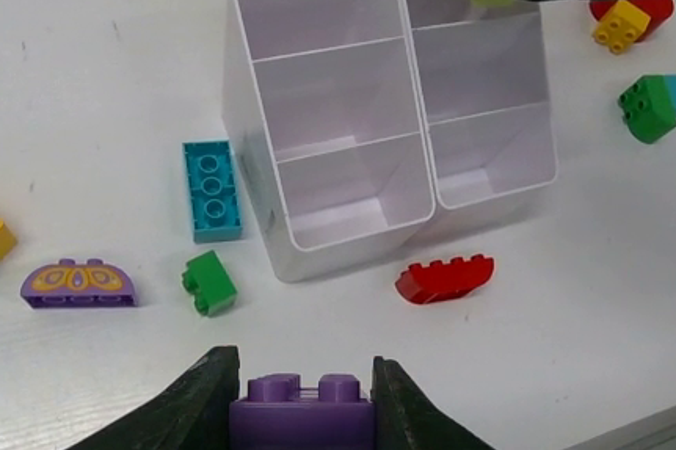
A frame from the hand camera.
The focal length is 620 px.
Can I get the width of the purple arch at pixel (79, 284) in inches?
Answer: 1.1 inches
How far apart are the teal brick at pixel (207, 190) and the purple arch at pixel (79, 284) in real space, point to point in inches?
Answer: 4.2 inches
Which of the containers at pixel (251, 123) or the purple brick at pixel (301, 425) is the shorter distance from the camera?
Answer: The purple brick
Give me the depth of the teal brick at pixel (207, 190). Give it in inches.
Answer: 16.3 inches
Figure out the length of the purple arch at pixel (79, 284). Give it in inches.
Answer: 2.4 inches
